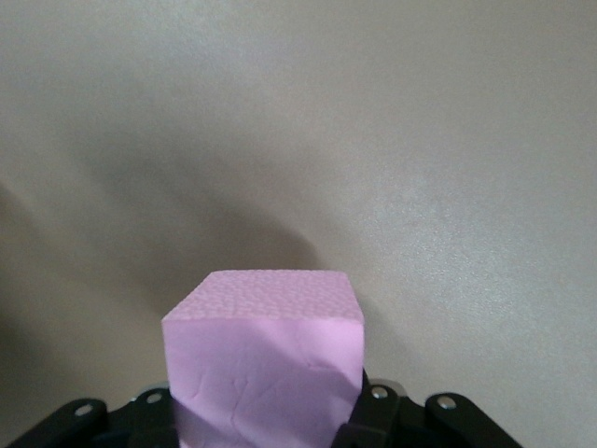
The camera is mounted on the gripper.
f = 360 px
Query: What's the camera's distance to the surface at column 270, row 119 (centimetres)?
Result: 19.6 cm
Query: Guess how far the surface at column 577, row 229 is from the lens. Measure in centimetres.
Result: 19.2 cm
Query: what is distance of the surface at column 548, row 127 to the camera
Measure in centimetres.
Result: 18.8 cm
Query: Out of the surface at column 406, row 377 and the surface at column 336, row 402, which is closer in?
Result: the surface at column 336, row 402
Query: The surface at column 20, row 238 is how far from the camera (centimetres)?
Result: 21.0 cm
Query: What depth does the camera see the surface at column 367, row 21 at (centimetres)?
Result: 18.9 cm
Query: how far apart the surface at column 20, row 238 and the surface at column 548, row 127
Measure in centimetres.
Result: 30.2 cm
